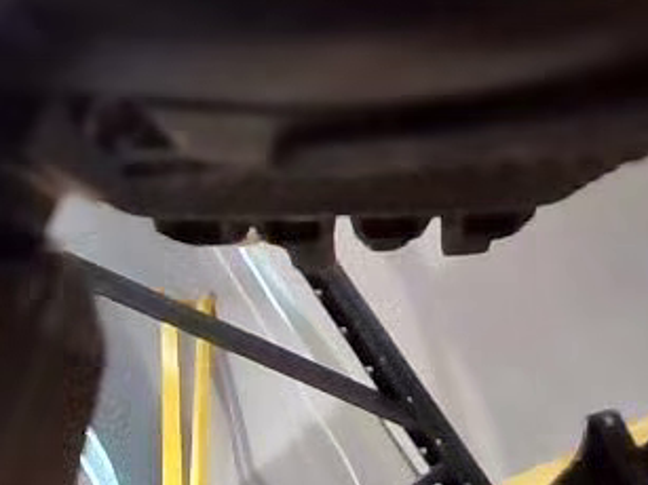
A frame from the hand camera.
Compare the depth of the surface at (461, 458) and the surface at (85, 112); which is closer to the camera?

The surface at (85, 112).

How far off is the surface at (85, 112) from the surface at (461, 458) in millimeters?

733 millimetres.

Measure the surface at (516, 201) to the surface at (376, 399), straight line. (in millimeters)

697 millimetres.

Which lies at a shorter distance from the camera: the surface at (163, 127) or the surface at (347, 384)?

The surface at (163, 127).

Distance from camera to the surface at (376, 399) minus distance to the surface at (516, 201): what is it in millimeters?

670 millimetres.

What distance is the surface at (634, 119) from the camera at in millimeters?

53 millimetres.

